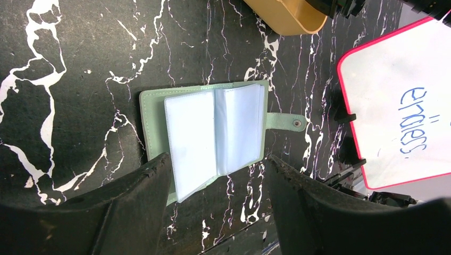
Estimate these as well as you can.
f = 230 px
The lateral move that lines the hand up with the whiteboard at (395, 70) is 27.1 centimeters right.
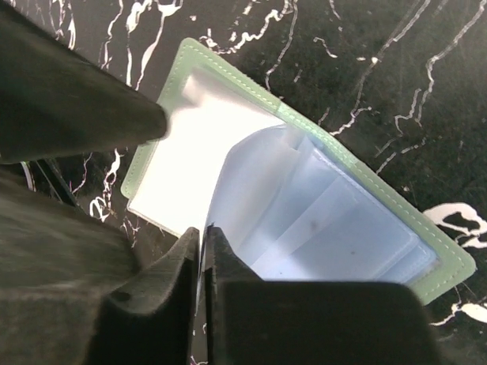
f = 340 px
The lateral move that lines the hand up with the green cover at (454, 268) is 9.7 centimeters right.
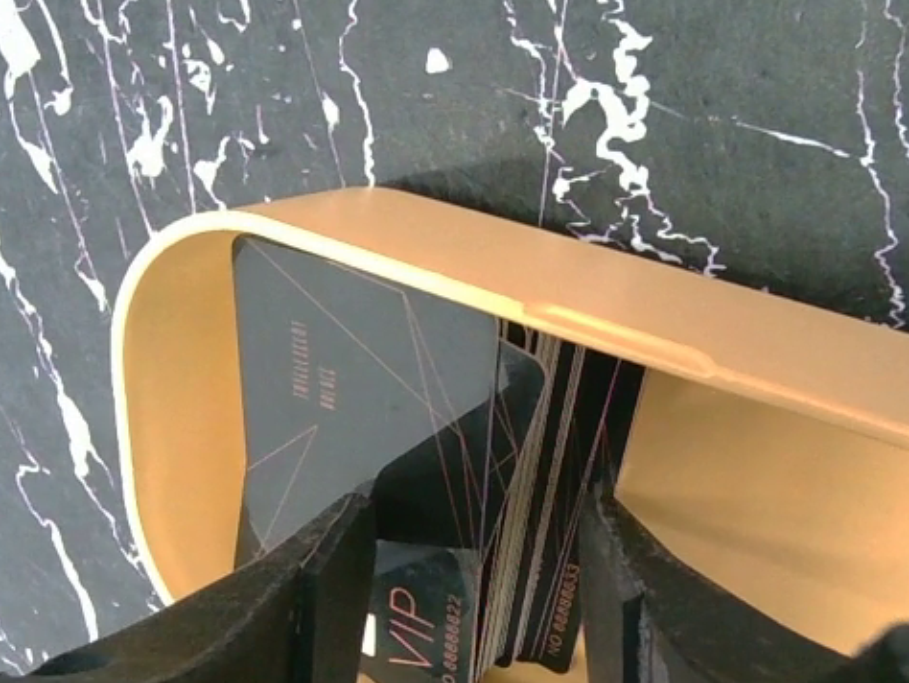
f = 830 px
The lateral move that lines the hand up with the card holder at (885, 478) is 6.7 centimeters right.
